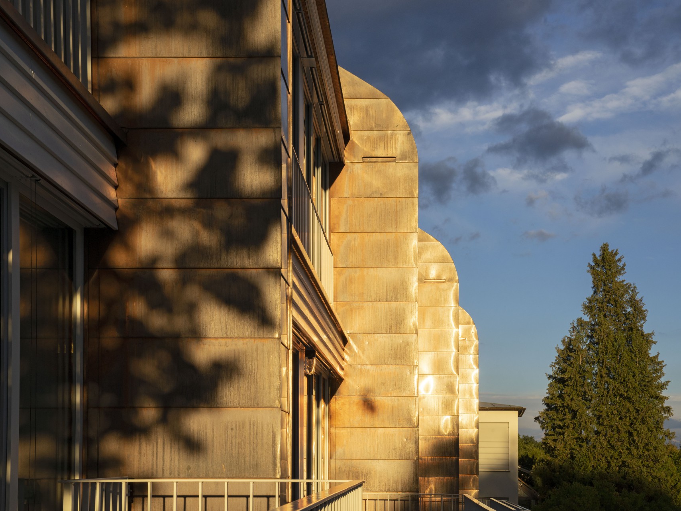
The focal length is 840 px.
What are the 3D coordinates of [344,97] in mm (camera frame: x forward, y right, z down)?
(17125, 73, -3196)

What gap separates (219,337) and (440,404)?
19.7 meters

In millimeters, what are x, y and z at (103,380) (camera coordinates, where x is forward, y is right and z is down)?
(6869, -1928, 1013)

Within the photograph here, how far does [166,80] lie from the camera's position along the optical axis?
284 inches

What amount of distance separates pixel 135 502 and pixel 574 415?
157 ft

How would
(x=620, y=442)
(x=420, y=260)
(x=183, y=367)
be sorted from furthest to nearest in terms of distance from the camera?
(x=620, y=442), (x=420, y=260), (x=183, y=367)

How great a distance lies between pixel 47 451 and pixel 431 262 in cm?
2185

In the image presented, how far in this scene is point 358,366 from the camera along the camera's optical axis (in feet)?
54.8

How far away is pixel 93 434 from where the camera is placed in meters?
6.82

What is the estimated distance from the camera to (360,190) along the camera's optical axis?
16.9m

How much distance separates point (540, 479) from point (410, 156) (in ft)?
124

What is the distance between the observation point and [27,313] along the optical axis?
5.88m

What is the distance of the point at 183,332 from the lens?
22.8 feet

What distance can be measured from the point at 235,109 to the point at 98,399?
2644 millimetres

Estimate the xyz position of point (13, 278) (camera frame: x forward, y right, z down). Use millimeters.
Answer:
(5591, -2166, 152)

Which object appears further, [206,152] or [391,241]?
[391,241]

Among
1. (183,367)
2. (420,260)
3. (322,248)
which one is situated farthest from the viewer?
(420,260)

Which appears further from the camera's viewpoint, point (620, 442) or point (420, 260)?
point (620, 442)

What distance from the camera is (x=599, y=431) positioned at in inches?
1990

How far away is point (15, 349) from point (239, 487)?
7.13 ft

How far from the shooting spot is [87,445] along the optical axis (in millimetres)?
6806

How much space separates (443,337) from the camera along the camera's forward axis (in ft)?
88.4

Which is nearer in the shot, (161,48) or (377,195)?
(161,48)
